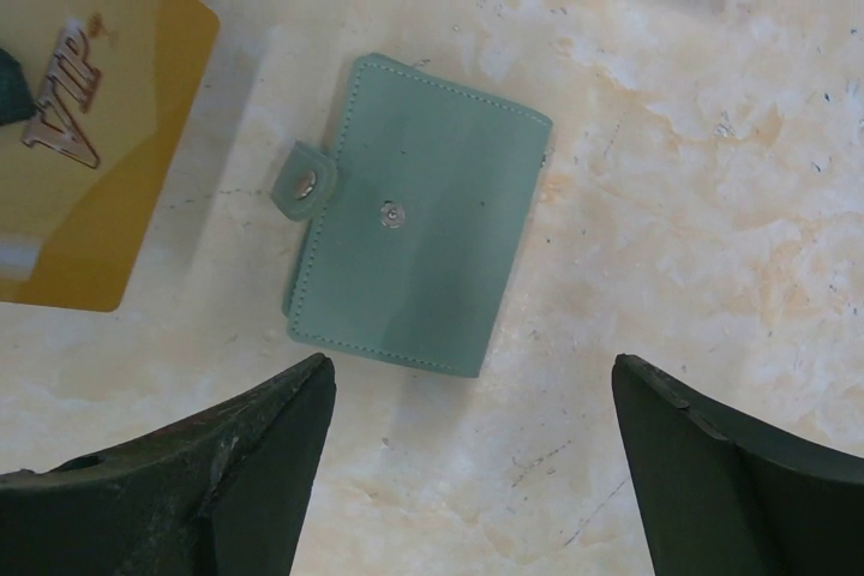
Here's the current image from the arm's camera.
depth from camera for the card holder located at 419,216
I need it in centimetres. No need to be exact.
19 cm
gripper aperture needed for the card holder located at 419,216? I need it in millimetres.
88 mm
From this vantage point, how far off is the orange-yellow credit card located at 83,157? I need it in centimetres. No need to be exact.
12 cm
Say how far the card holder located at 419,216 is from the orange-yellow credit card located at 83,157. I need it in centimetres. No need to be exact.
10 cm
